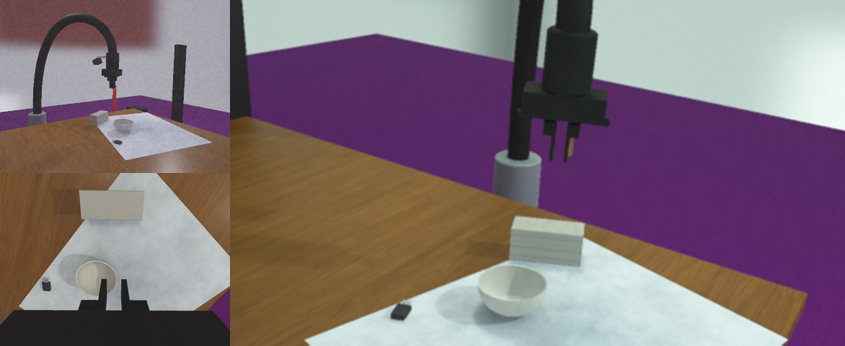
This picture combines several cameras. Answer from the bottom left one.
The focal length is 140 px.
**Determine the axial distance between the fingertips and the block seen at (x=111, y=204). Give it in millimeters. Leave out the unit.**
128

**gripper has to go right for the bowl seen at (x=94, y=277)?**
no

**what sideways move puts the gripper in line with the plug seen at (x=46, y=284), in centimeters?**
16.5 left

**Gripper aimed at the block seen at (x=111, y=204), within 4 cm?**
no

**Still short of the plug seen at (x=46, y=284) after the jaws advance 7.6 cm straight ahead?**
yes

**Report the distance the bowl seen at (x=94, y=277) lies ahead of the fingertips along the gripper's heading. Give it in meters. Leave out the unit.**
0.175

